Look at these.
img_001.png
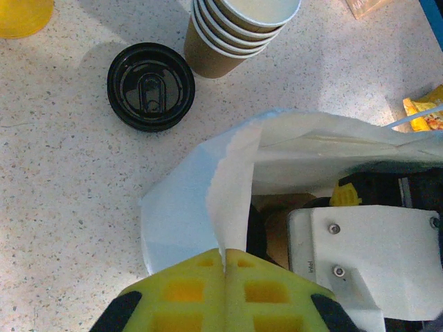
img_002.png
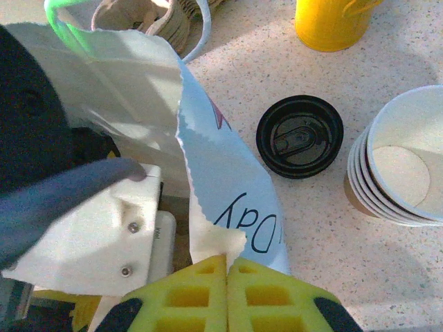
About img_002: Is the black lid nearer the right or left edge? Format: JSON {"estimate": "right"}
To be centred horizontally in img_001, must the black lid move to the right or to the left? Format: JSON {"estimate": "right"}
